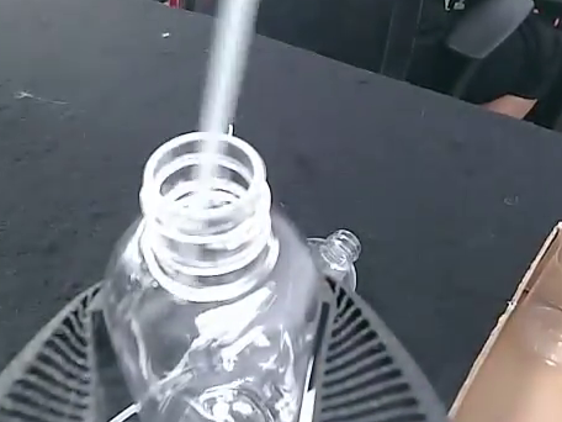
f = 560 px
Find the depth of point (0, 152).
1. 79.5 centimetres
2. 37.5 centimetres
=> 2. 37.5 centimetres
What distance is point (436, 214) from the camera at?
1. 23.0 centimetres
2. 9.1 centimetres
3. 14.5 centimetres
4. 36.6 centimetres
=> 4. 36.6 centimetres
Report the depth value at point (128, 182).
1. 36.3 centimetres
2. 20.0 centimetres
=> 1. 36.3 centimetres
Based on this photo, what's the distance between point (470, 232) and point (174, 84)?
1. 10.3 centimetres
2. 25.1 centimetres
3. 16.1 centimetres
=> 2. 25.1 centimetres
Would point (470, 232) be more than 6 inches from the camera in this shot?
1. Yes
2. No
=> 1. Yes
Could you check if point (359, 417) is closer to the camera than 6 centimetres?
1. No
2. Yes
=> 1. No
